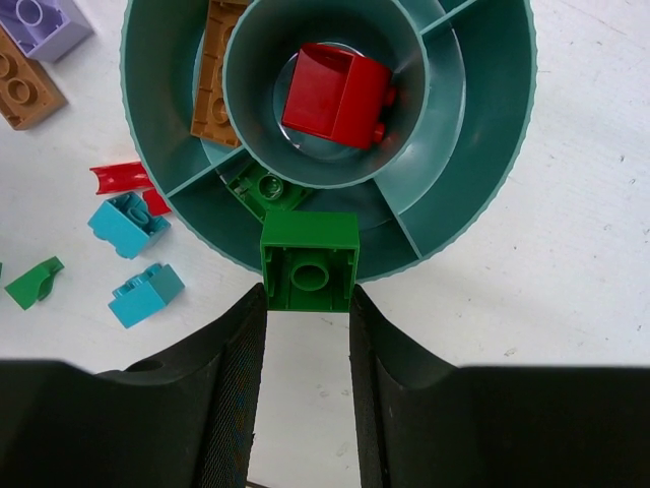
**Question:** Would the red lego at (339, 92) have a smaller row number than the blue brick at (123, 223) in an image array where row 0 is the top?
**Answer:** yes

**Question:** Which object has less sideways clearance from the picture's left border, the red lego at (339, 92) or the blue brick at (123, 223)?
**Answer:** the blue brick

**Question:** Which horizontal direction in the camera image points from the blue brick at (123, 223) toward the red lego at (339, 92): left or right?
**Answer:** right

**Question:** If y counts upward from the bottom of the image, does min(y of the red lego at (339, 92), y of the blue brick at (123, 223)) equal the y of the red lego at (339, 92)?
**Answer:** no

**Question:** If this image were projected onto a see-through screen, is the purple brick at (46, 27) on the left or right for viewers behind the screen?
**Answer:** right

